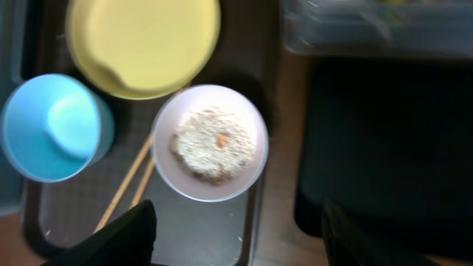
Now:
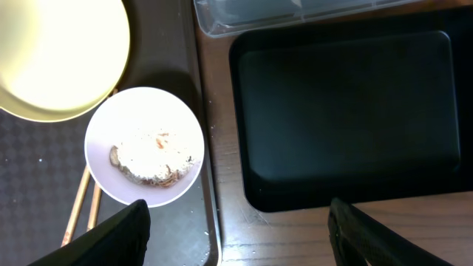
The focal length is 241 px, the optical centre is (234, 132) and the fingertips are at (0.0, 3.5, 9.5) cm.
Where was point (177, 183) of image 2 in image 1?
[227, 184]
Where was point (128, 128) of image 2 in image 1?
[193, 120]
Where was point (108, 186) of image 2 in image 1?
[165, 170]
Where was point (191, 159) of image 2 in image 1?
[245, 164]
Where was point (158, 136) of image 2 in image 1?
[219, 134]
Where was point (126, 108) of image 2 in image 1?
[197, 102]
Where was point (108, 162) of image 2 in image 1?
[167, 147]
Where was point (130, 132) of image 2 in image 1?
[194, 125]
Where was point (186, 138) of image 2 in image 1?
[245, 143]
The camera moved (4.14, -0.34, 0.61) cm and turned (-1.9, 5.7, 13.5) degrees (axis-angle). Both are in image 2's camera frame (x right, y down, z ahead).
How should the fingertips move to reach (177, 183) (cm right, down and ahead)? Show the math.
Match in image 1: (227, 184)
Lens distortion: small
Without the rotation = (227, 184) rotated by (1.9, -5.7, -13.5) degrees = (215, 179)
Parallax in x = 215 - 177 = 38 px
Pixels from centre = 215 - 234 = -19 px
Depth = (focal length × move right - pixels from centre × move ahead) / parallax = (241 × 4.14 - (-19) × 0.61) / 38 = (997.74 - (-11.59)) / 38 = 1009.33 / 38 = 26.6 cm
Right of the camera = (x - centre x) × depth / focal length = (177 - 234) × 26.6 / 241 = -6.3 cm
Down from the camera = (y - centre y) × depth / focal length = (183 - 132) × 26.6 / 241 = 5.6 cm
From the fingertips = (right, down, depth) - fingertips = (-6.3, 5.6, 26.6) - (0.0, 3.5, 9.5) = (-6.3, 2.1, 17.1) cm
Would the fingertips close on that exact spot? no
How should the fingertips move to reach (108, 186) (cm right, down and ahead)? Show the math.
Match in image 1: (165, 170)
Lens distortion: small
Without the rotation = (165, 170) rotated by (1.9, -5.7, -13.5) degrees = (149, 181)
Parallax in x = 149 - 108 = 41 px
Pixels from centre = 149 - 234 = -85 px
Depth = (focal length × move right - pixels from centre × move ahead) / parallax = (241 × 4.14 - (-85) × 0.61) / 41 = (997.74 - (-51.85)) / 41 = 1049.59 / 41 = 25.6 cm
Right of the camera = (x - centre x) × depth / focal length = (108 - 234) × 25.6 / 241 = -13.4 cm
Down from the camera = (y - centre y) × depth / focal length = (186 - 132) × 25.6 / 241 = 5.7 cm
From the fingertips = (right, down, depth) - fingertips = (-13.4, 5.7, 25.6) - (0.0, 3.5, 9.5) = (-13.4, 2.2, 16.1) cm
Would the fingertips close on that exact spot? no
